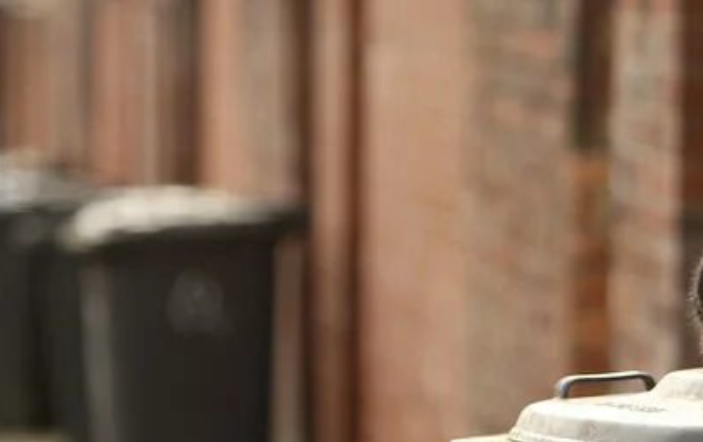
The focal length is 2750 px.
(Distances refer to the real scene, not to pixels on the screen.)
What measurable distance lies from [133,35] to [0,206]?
4949 mm

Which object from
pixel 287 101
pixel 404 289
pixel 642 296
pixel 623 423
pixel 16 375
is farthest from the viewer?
pixel 16 375

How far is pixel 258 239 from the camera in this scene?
1080 centimetres

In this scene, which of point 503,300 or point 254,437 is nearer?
point 503,300

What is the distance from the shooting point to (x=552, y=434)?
4.25 m

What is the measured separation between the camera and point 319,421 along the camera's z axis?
11675 millimetres

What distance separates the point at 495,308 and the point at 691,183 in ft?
5.79

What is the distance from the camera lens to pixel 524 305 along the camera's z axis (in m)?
8.52

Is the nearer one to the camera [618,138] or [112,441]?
[618,138]

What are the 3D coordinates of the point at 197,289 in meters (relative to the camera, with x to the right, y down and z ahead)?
(-0.60, 0.27, 10.70)

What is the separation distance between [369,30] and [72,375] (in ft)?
6.49

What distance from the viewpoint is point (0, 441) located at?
14.2m

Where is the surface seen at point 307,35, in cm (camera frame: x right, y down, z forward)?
(-20, -83, 1233)

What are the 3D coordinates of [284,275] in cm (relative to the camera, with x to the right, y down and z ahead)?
(-30, 24, 1219)

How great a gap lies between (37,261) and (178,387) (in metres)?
4.12

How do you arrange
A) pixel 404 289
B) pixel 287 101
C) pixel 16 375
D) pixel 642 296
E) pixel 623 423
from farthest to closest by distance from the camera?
pixel 16 375
pixel 287 101
pixel 404 289
pixel 642 296
pixel 623 423

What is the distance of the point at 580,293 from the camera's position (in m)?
8.08

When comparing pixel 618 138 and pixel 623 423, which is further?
pixel 618 138

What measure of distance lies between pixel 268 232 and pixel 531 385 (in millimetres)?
2590

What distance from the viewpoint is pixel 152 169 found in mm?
17959

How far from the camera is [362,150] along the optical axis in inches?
442

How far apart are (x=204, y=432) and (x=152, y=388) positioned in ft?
0.92

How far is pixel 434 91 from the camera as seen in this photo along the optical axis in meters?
9.86
